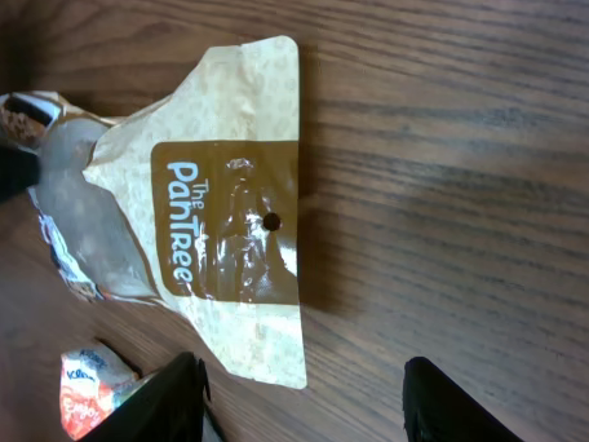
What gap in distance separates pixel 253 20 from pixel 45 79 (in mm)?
171

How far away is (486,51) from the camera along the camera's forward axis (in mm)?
151

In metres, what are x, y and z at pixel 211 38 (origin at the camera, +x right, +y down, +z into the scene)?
(-0.041, -0.091, 0.211)

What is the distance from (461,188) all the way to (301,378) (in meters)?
0.12

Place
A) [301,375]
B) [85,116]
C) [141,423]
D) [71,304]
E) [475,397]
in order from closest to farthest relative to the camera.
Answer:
[141,423] < [475,397] < [301,375] < [85,116] < [71,304]

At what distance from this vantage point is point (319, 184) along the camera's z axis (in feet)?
0.65

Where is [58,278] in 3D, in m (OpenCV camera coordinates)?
(-0.184, 0.045, 0.335)

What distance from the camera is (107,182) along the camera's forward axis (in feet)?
0.70

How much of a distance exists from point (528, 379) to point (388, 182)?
0.334 feet

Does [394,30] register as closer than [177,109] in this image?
Yes

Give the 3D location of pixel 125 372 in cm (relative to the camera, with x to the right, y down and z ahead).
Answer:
(-12.0, 10.8, 30.3)

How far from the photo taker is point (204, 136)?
186 mm

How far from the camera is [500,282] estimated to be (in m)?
0.17

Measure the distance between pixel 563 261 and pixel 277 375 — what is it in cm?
14.3

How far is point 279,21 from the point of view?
7.52 inches

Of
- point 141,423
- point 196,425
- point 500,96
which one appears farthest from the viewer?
point 500,96

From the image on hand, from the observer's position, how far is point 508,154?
155mm

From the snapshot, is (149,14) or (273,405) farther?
(273,405)

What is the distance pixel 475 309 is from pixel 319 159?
0.10m

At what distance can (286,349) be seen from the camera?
20.7 cm

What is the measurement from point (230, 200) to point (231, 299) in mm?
49

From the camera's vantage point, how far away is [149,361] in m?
0.30

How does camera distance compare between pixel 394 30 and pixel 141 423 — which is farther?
pixel 394 30
